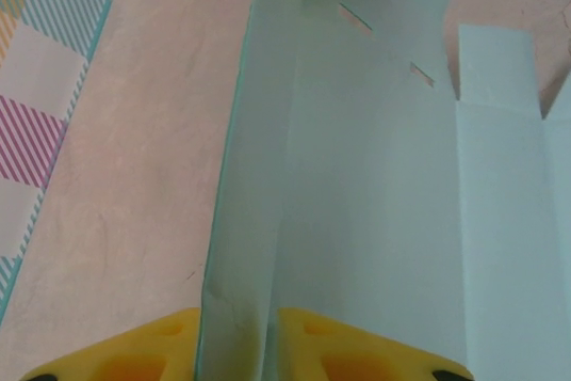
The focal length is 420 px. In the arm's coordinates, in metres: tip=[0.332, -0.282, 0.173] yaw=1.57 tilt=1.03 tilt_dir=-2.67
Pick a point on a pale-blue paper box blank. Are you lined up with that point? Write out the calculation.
Pale-blue paper box blank: pixel (409, 212)
Where the gripper would land, going straight down: (428, 342)
Gap right in the image ≈ 0.022 m, ignoring height (the point only appears left of the landing spot because of the viewpoint)
Gap up in the image ≈ 0.041 m
Image right, in the arm's axes = (cos(yaw), sin(yaw)) = (cos(1.57), sin(1.57)) = (0.001, 1.000)
Image up, in the arm's axes = (-sin(yaw), cos(yaw)) = (-1.000, 0.001)
Move = gap right × image right + gap up × image up = 0.022 × (0.001, 1.000) + 0.041 × (-1.000, 0.001) = (-0.041, 0.022) m
Goal = tip + move = (0.332, -0.282) + (-0.041, 0.022) = (0.291, -0.260) m
Length of the move = √((-0.041)² + 0.022²) = 0.047 m
Lined up (within 0.02 m)? 0.047 ≥ 0.02, so no
